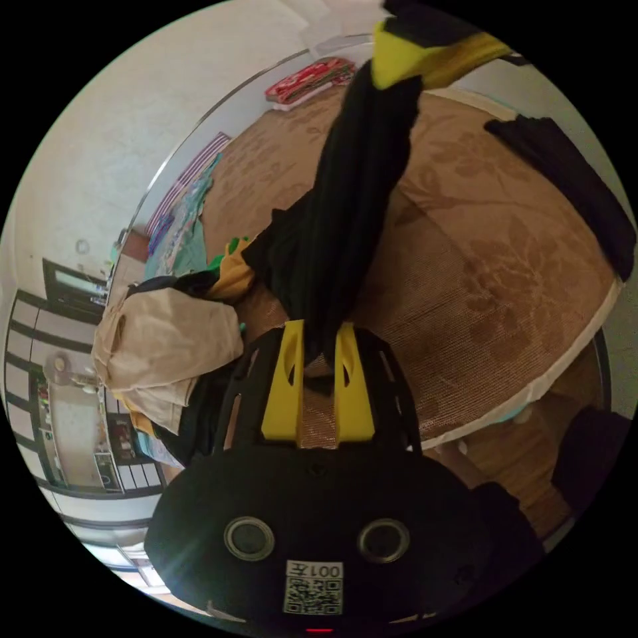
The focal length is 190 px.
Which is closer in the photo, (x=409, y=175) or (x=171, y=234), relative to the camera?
(x=409, y=175)

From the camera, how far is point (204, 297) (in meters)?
0.35

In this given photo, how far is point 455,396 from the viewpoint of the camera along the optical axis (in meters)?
0.19

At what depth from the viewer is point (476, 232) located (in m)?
0.22

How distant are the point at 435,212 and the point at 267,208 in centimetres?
45.0

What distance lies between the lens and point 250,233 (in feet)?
1.61

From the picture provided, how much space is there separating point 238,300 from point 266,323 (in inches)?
4.96

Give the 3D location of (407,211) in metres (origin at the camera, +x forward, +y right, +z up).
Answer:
(0.281, 0.154, 0.202)

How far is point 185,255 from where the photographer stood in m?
0.72

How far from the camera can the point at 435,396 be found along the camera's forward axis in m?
0.21

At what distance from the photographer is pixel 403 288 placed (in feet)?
0.87

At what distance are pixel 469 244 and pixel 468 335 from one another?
0.472ft

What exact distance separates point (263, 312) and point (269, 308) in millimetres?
18

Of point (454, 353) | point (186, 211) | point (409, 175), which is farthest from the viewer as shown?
point (186, 211)

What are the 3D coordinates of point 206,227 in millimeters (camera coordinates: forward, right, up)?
(682, -515, 430)

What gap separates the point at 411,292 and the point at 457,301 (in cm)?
7.0

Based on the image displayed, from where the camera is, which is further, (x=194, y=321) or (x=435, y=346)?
(x=194, y=321)

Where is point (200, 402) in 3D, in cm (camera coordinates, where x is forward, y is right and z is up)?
(30.5, -23.8, -15.4)

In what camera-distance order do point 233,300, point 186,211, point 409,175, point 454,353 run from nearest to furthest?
point 454,353 → point 409,175 → point 233,300 → point 186,211

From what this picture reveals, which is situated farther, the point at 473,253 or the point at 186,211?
the point at 186,211

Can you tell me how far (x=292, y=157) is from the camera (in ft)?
1.68

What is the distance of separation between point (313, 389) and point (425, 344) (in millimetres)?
178

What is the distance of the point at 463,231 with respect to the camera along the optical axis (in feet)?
0.74
